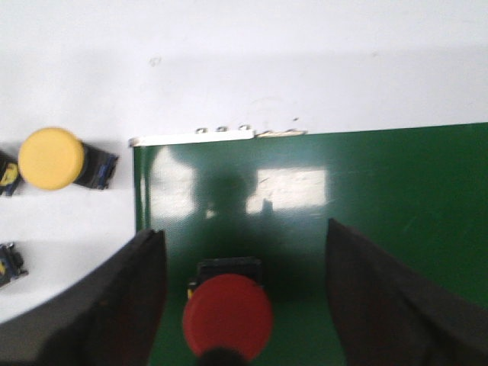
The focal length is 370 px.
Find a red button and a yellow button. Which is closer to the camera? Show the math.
Red button: at (227, 314), depth ≈ 16.2 cm
Yellow button: at (51, 155), depth ≈ 22.7 cm
Depths: 16.2 < 22.7
Closer to the camera: red button
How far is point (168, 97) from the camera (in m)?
0.307
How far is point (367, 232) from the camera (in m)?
0.238
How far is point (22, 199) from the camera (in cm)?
29.8
